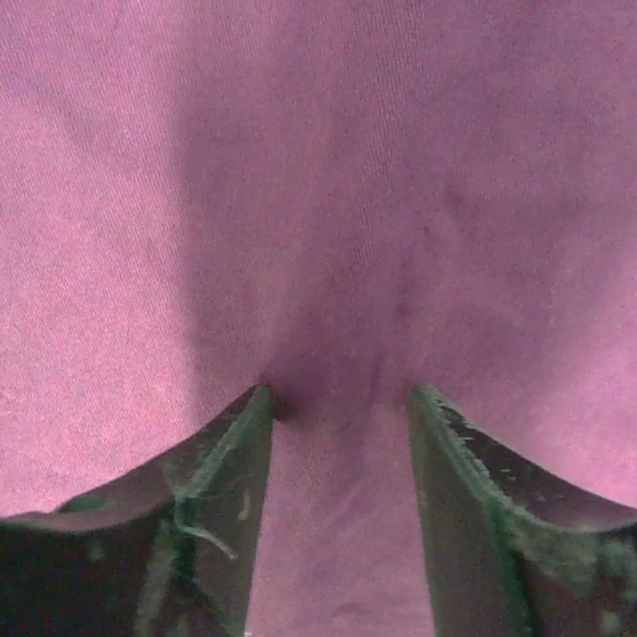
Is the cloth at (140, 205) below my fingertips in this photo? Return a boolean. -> false
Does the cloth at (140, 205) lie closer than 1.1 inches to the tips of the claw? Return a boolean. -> false
